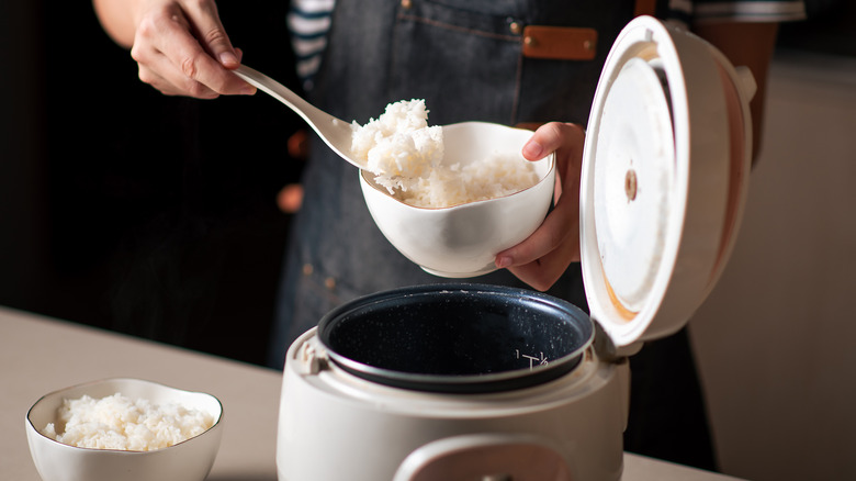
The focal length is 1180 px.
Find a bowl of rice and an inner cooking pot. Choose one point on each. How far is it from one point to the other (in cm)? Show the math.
Bowl of rice: pixel (450, 188), depth ≈ 77.4 cm
Inner cooking pot: pixel (457, 338), depth ≈ 76.7 cm
Gap across the image ≈ 9.8 cm
Depth gap = 77.4 - 76.7 = 0.7 cm
Distance = sqrt(gap across the image^2 + depth gap^2) = sqrt(9.8^2 + 0.7^2) = 9.8 cm
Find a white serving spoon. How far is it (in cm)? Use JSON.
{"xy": [307, 112], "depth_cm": 84.1}
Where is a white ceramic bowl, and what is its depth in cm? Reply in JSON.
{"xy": [468, 221], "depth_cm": 74.4}
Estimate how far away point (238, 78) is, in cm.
84.0
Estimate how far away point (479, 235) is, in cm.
75.3
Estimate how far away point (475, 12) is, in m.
1.023
